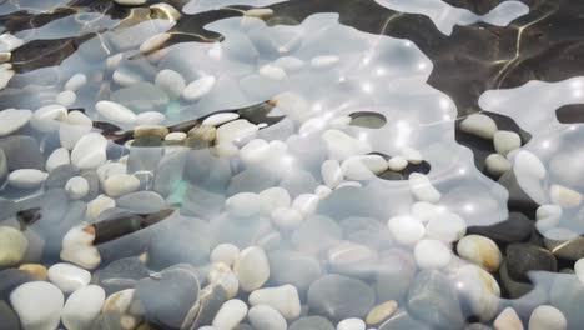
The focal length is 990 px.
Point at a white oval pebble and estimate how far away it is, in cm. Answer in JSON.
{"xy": [69, 276], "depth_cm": 113.4}
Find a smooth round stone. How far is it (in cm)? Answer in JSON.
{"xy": [341, 298], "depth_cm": 111.5}
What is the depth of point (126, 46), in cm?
149.2
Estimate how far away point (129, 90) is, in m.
1.388
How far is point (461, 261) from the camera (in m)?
1.156
